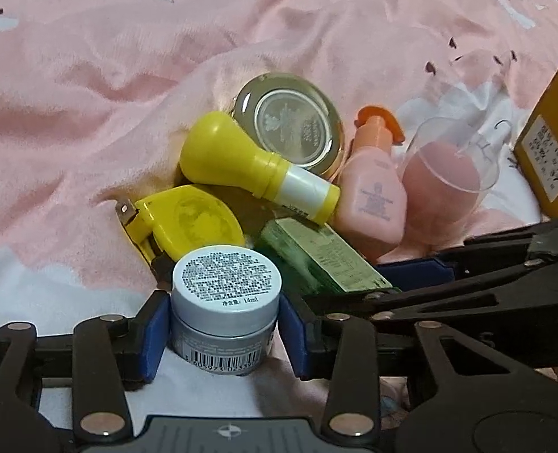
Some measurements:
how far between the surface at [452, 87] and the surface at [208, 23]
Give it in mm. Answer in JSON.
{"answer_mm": 202}

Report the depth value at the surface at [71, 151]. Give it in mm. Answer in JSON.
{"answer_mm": 201}

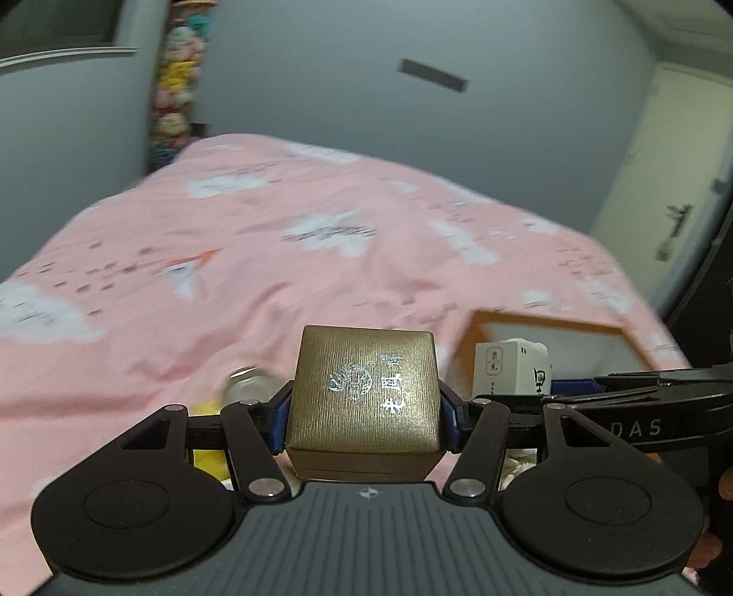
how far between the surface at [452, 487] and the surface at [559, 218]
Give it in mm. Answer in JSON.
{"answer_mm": 2820}

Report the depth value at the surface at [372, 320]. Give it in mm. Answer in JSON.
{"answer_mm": 453}

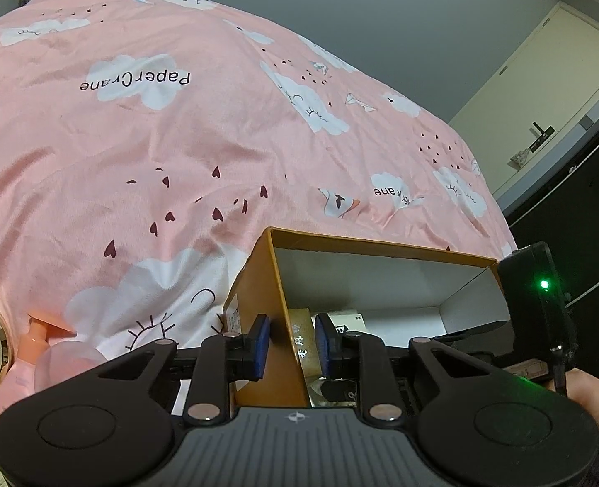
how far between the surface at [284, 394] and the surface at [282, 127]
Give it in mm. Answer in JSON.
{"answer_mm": 419}

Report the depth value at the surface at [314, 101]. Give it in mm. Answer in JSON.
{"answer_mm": 650}

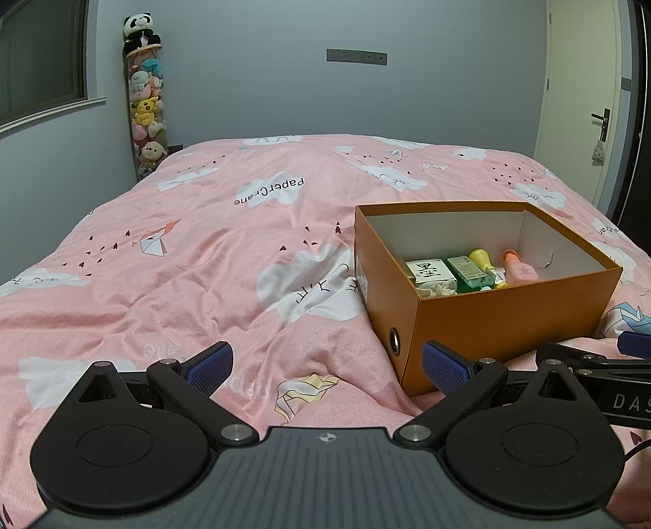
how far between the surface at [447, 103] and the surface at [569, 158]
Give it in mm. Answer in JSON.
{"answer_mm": 1117}

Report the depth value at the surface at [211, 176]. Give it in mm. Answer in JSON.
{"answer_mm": 741}

